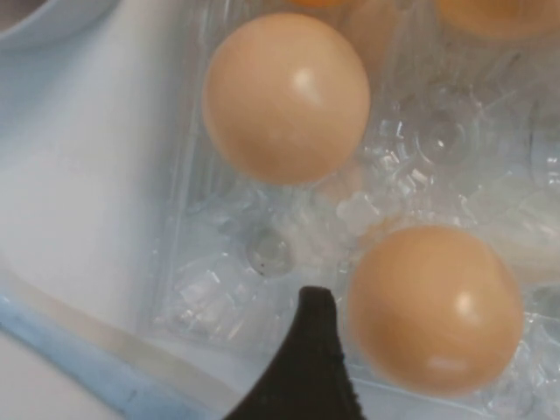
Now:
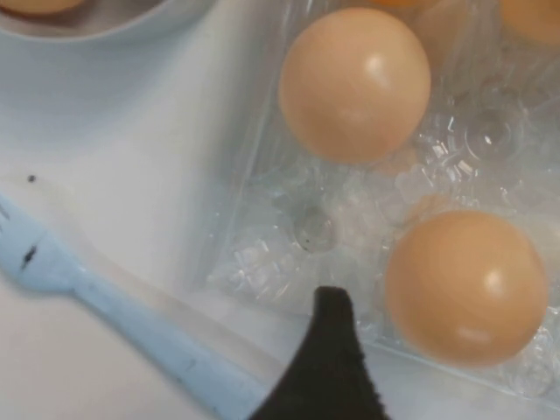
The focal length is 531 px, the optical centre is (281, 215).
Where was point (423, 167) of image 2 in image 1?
[372, 182]
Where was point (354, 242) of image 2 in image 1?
[310, 266]
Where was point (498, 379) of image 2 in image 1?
[476, 398]
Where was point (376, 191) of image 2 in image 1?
[327, 209]
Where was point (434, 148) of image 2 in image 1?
[383, 159]
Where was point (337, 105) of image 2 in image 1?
[266, 128]
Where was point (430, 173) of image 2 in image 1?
[381, 188]
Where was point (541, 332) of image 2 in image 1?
[518, 347]
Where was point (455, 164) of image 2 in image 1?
[408, 174]
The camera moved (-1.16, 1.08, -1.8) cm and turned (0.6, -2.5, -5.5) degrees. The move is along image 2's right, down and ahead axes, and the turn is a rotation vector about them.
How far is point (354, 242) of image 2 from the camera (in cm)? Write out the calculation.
In image 1: (310, 266)
Lens distortion: small
Without the rotation = (310, 266) rotated by (-0.6, 2.5, 5.5) degrees = (328, 275)
Parallax in y = 275 − 242 = 33 px
Pixels from centre = 275 − 215 = 60 px
Depth = (focal length × move down − pixels from centre × move ahead) ÷ parallax = (531 × 1.08 − 60 × (-1.8)) ÷ 33 = (573.48 − (-108)) ÷ 33 = 681.48 ÷ 33 = 20.7 cm
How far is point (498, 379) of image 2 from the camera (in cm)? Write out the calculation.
In image 1: (476, 398)
Lens distortion: small
Without the rotation = (476, 398) rotated by (-0.6, 2.5, 5.5) degrees = (484, 427)
Parallax in y = 427 − 379 = 48 px
Pixels from centre = 427 − 215 = 212 px
Depth = (focal length × move down − pixels from centre × move ahead) ÷ parallax = (531 × 1.08 − 212 × (-1.8)) ÷ 48 = (573.48 − (-381.6)) ÷ 48 = 955.08 ÷ 48 = 19.9 cm
